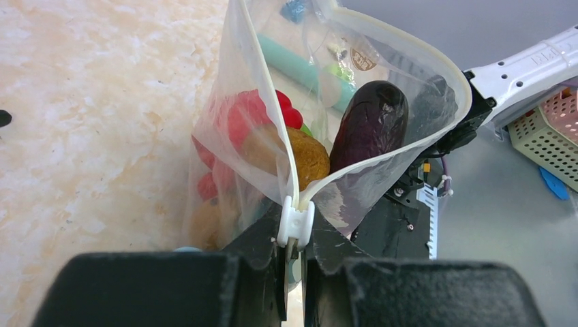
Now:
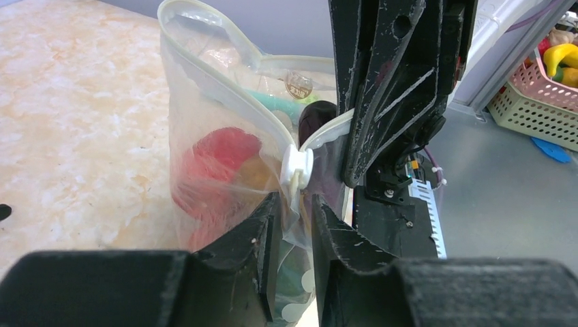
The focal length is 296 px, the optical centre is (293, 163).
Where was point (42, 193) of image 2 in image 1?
[47, 107]
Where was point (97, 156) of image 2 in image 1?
[111, 79]
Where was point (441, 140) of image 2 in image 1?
[457, 149]
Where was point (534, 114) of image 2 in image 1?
[552, 145]
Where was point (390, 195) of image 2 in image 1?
[399, 194]
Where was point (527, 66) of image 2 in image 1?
[564, 96]
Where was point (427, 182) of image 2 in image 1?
[434, 189]
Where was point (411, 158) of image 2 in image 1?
[425, 160]
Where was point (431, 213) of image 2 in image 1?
[431, 221]
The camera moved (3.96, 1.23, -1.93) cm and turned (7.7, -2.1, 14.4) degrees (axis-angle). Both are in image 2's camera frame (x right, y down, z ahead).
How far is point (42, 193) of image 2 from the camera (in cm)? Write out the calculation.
Same point in image 1: (47, 107)
Lens distortion: small
Without the rotation = (47, 107) rotated by (-7.7, 2.1, -14.4) degrees = (64, 207)
Shift in x = 64 - 42 = 22 px
Pixels from centre = 64 - 293 = -229 px
Depth = (focal length · move right - pixels from centre · move ahead) / shift = (296 · 3.96 - (-229) · (-1.93)) / 22 = (1172.16 - 441.97) / 22 = 730.19 / 22 = 33.2 cm
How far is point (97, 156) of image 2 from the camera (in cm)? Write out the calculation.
Same point in image 1: (111, 79)
Lens distortion: small
Without the rotation = (111, 79) rotated by (-7.7, 2.1, -14.4) degrees = (119, 166)
Shift in x = 119 - 97 = 22 px
Pixels from centre = 119 - 293 = -174 px
Depth = (focal length · move right - pixels from centre · move ahead) / shift = (296 · 3.96 - (-174) · (-1.93)) / 22 = (1172.16 - 335.82) / 22 = 836.34 / 22 = 38.0 cm
